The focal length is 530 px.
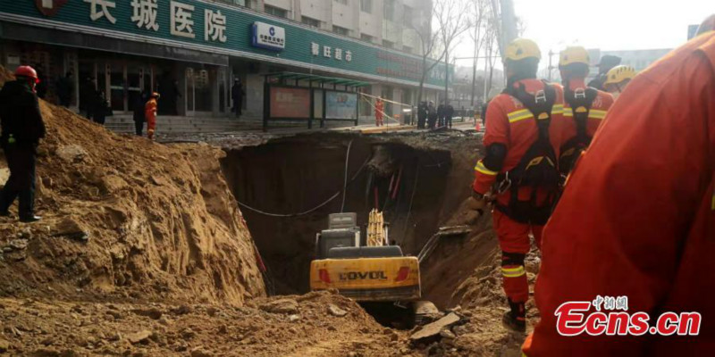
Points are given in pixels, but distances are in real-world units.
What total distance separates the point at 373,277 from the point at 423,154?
9214mm

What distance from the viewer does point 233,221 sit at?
1043 cm

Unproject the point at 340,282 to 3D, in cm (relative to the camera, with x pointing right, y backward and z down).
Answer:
(-23, -737, 144)

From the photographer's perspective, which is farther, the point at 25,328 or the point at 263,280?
the point at 263,280

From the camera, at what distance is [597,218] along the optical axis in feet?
3.57

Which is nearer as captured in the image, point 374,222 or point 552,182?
point 552,182

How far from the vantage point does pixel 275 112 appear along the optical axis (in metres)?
19.8

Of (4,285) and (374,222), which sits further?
(374,222)

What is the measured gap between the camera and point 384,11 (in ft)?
126

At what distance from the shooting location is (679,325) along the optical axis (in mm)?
1104

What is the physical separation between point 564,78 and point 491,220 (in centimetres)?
640

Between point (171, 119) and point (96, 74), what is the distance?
294cm

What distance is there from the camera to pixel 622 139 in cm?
108

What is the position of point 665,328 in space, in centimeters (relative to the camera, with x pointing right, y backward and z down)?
(64, -111, 31)

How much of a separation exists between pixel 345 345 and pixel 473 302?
2.37m

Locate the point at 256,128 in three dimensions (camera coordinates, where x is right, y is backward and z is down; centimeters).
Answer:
(-436, -2295, -217)

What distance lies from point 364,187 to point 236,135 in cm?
427

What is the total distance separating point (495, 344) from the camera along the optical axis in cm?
391

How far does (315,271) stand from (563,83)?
4190 millimetres

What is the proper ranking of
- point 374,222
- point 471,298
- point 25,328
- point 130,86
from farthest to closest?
1. point 130,86
2. point 374,222
3. point 471,298
4. point 25,328

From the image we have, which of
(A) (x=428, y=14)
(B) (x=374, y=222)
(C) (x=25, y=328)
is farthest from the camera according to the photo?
(A) (x=428, y=14)

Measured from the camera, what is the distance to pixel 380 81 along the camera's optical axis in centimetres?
3588

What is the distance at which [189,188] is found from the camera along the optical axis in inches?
360
